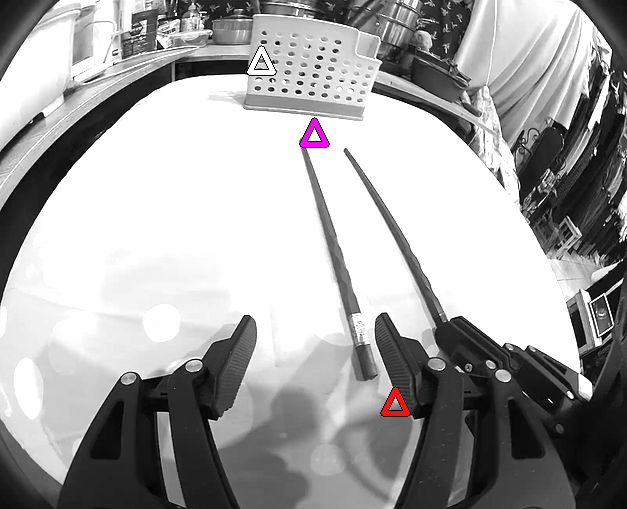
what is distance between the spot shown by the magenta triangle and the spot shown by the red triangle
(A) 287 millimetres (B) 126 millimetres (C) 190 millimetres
(A)
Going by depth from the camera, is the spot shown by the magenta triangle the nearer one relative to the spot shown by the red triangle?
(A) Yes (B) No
(B)
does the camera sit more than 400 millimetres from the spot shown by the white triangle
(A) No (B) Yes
(A)
